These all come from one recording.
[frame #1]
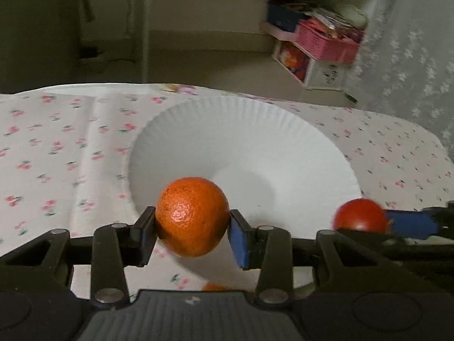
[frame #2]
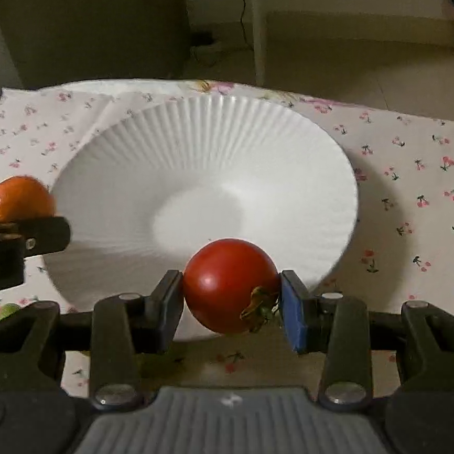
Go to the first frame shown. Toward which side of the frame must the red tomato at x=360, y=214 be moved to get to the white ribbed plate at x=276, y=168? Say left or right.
left

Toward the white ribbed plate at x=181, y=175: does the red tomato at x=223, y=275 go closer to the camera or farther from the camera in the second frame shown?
farther

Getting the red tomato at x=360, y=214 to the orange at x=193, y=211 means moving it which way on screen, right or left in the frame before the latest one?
left

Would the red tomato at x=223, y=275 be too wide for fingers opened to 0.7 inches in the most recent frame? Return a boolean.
True

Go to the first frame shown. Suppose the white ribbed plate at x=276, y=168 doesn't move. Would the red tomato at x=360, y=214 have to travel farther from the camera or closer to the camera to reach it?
farther

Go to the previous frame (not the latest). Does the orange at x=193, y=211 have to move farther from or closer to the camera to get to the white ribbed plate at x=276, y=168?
farther

